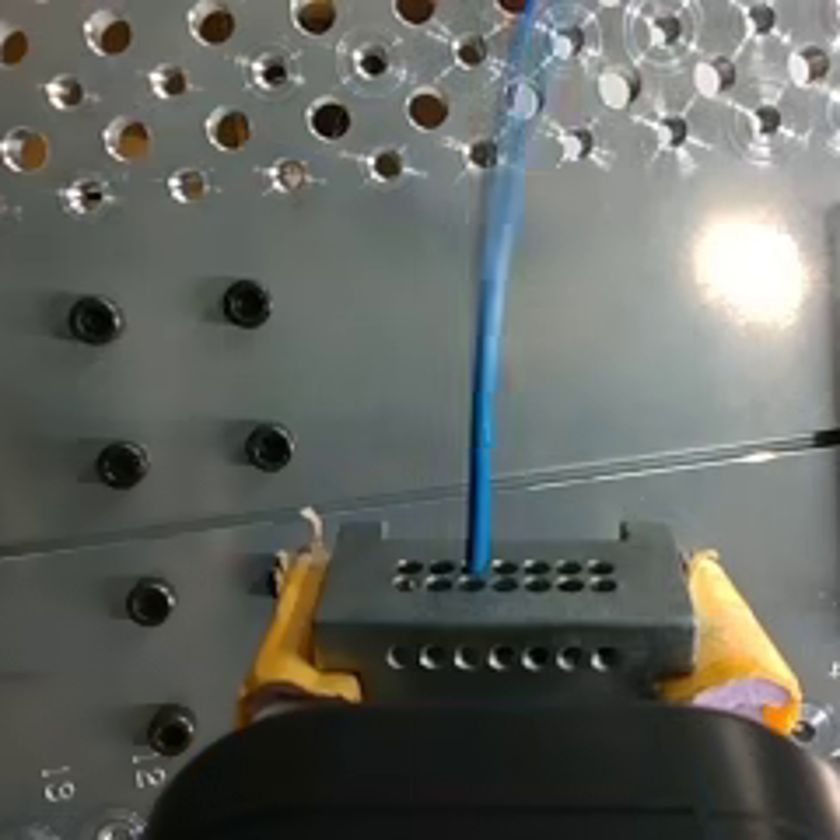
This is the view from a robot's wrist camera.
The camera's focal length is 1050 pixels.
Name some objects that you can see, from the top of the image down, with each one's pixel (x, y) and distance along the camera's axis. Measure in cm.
- blue cable: [505, 197], 22.0 cm
- black bolt: [246, 302], 21.8 cm
- black bolt: [92, 320], 21.4 cm
- black bolt: [267, 446], 22.4 cm
- black bolt: [120, 463], 22.1 cm
- black bolt: [152, 600], 22.8 cm
- black bolt: [173, 729], 23.4 cm

